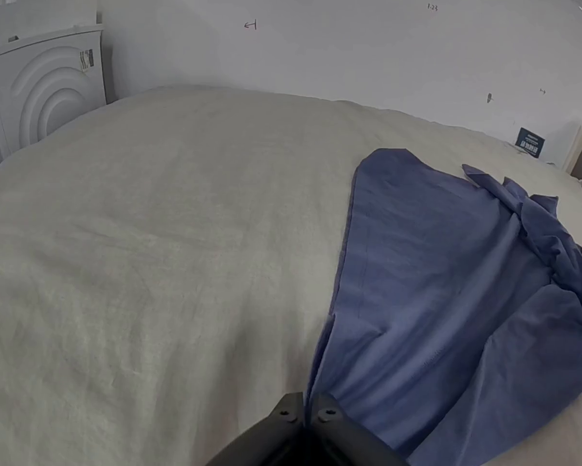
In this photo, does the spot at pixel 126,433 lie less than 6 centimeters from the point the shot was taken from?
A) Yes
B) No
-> B
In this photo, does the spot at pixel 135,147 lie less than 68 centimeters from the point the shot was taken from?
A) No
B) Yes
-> B
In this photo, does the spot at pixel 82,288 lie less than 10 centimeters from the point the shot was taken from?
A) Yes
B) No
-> B
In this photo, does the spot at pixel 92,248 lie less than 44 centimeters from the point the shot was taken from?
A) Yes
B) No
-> A
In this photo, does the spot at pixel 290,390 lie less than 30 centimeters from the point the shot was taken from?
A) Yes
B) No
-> A
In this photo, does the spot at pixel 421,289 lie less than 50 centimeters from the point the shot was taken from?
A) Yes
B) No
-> A
